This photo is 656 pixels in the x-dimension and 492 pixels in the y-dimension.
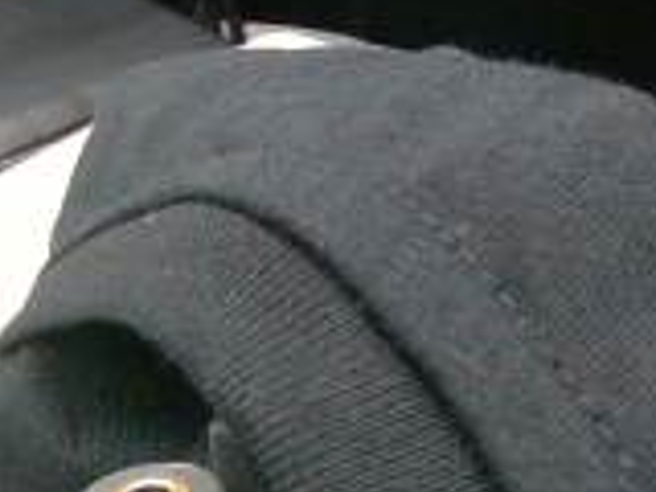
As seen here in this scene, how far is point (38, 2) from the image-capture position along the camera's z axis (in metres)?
1.359

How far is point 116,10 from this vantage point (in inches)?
52.54

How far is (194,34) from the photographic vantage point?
1253mm

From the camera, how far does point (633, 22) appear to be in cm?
132.0
